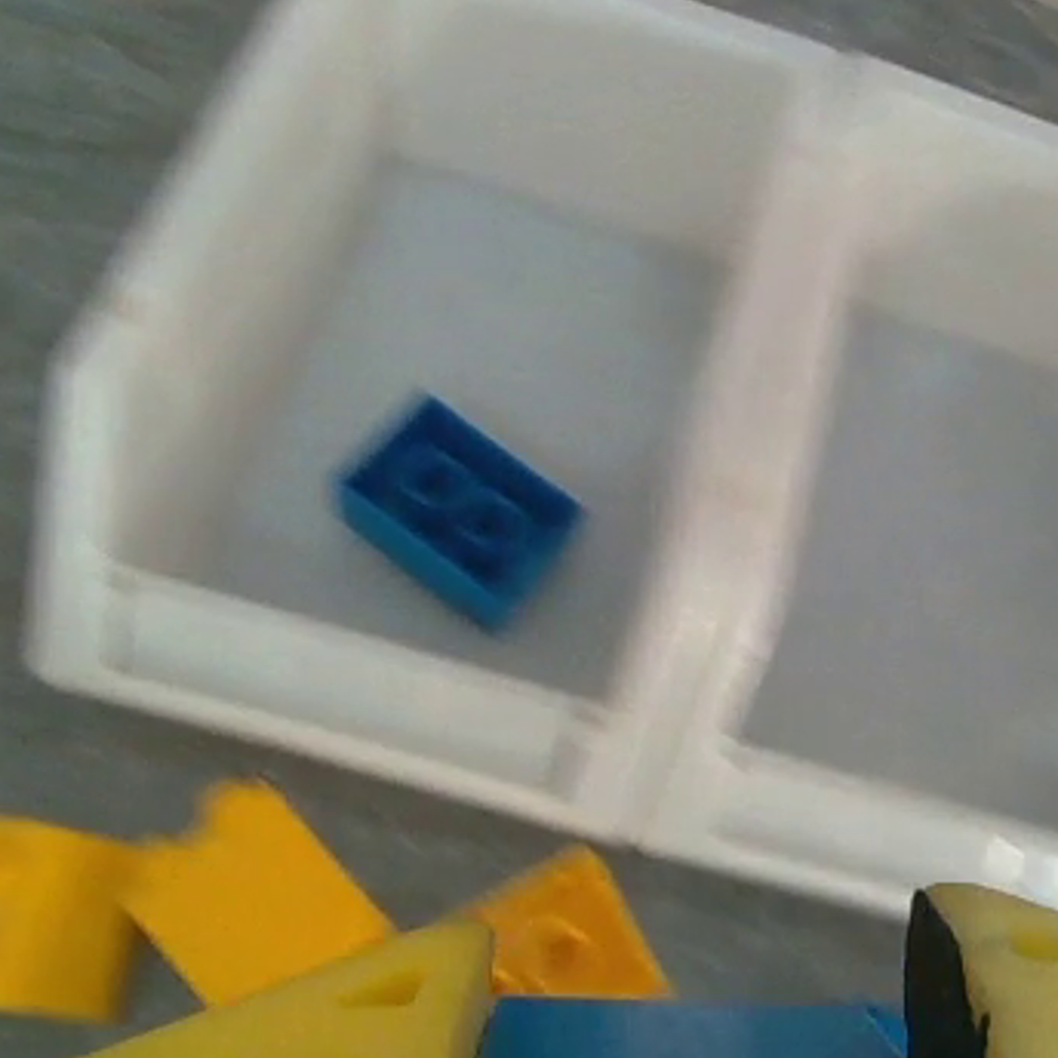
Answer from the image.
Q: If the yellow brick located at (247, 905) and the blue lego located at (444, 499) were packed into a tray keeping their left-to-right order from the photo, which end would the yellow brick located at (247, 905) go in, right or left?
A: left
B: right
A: A
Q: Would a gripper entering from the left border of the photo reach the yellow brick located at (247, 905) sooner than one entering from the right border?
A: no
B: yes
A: B
